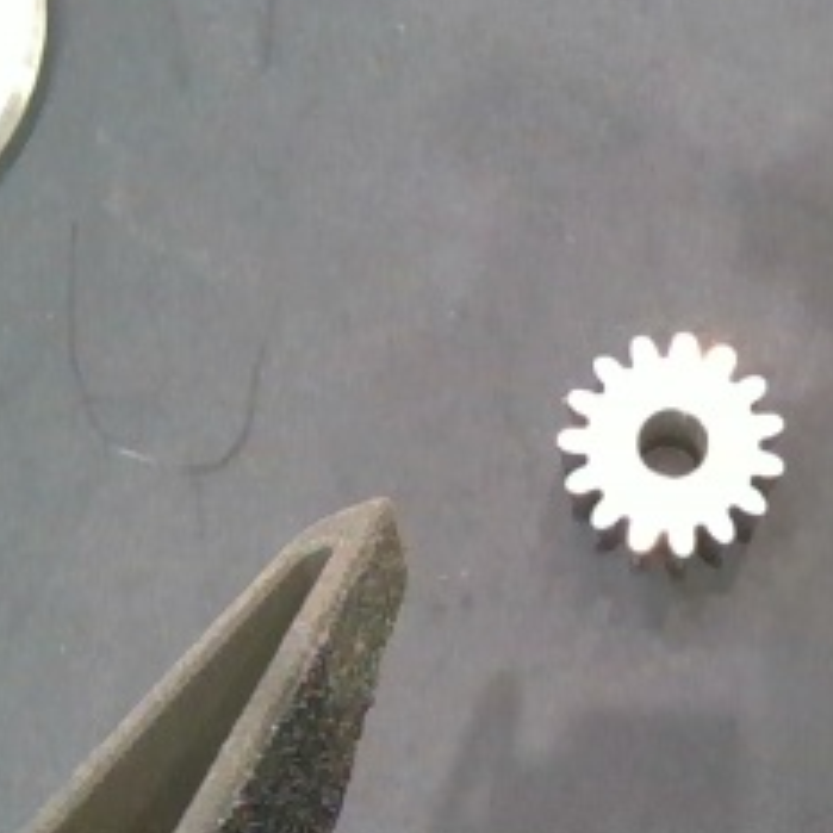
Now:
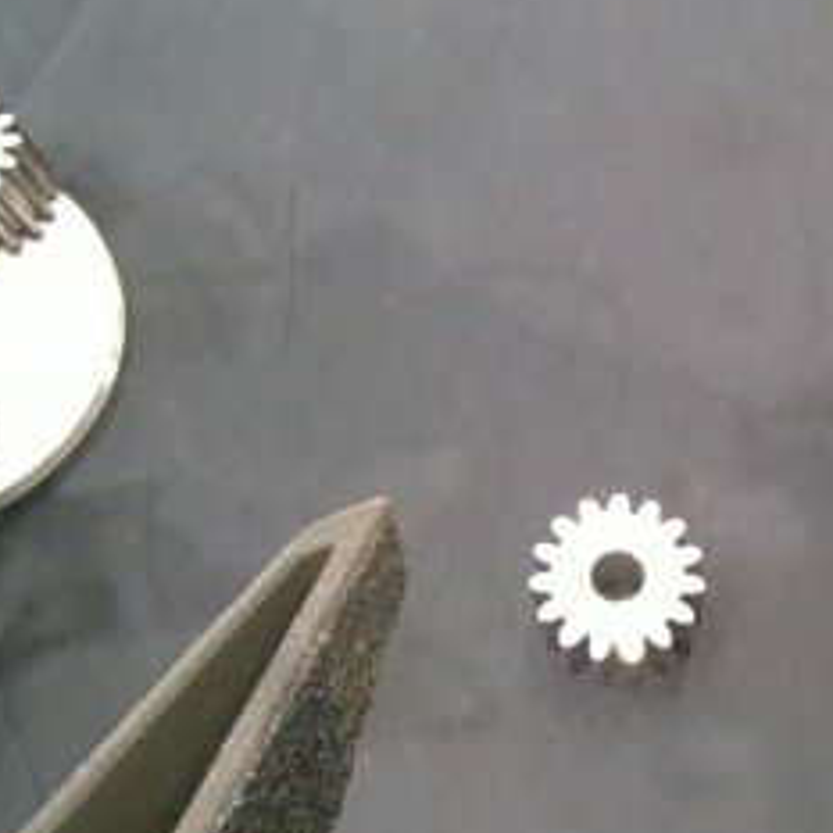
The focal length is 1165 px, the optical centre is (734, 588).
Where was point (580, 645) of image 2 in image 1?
[617, 527]
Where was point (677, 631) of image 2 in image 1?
[741, 522]
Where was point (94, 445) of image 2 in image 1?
[4, 178]
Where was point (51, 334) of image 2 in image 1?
out of view
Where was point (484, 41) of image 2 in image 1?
out of view
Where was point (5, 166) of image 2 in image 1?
out of view
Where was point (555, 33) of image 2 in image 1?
out of view
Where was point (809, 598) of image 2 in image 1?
out of view
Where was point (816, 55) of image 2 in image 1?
out of view
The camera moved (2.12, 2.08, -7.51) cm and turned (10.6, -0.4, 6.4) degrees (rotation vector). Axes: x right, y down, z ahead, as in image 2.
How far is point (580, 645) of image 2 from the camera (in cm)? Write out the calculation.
In image 1: (617, 527)
Lens distortion: small
Corrected for the turn = (617, 527) rotated by (-10.6, 0.4, -6.4) degrees = (630, 756)
Disparity in y = 756 − 645 = 111 px
Pixels from centre = 756 − 588 = 168 px
Depth = (focal length × move down − pixels from centre × move ahead) / disparity = (1165 × 2.08 − 168 × (-7.51)) / 111 = (2423.2 − (-1261.68)) / 111 = 3684.88 / 111 = 33.2 cm
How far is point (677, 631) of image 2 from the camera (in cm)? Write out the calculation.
In image 1: (741, 522)
Lens distortion: small
Corrected for the turn = (741, 522) rotated by (-10.6, 0.4, -6.4) degrees = (754, 737)
Disparity in y = 737 − 631 = 106 px
Pixels from centre = 737 − 588 = 149 px
Depth = (focal length × move down − pixels from centre × move ahead) / disparity = (1165 × 2.08 − 149 × (-7.51)) / 106 = (2423.2 − (-1118.99)) / 106 = 3542.19 / 106 = 33.4 cm
